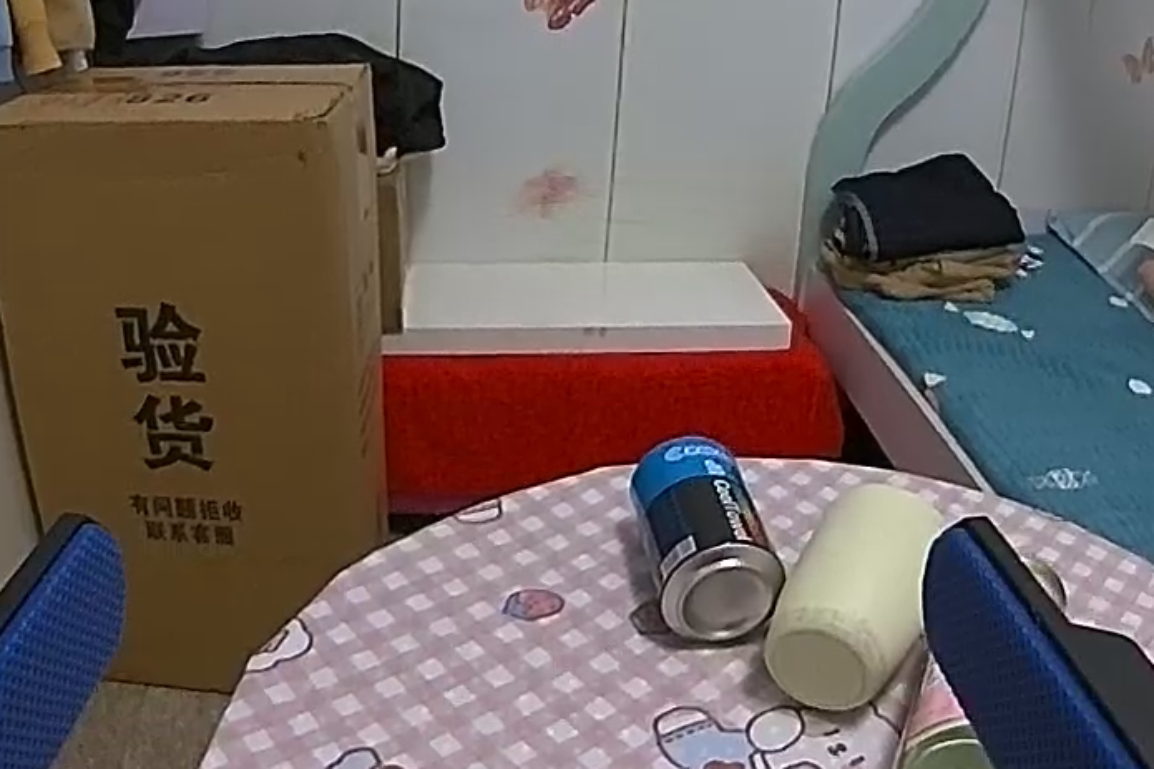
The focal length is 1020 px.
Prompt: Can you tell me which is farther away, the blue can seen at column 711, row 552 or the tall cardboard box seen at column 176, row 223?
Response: Of the pair the blue can seen at column 711, row 552 and the tall cardboard box seen at column 176, row 223, the one farther out is the tall cardboard box.

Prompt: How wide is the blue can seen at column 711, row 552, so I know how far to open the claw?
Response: Width-wise, the blue can seen at column 711, row 552 comes in at 0.057 m.

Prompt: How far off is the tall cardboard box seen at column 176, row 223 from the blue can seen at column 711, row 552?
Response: The real-world distance between the blue can seen at column 711, row 552 and the tall cardboard box seen at column 176, row 223 is approximately 0.792 m.

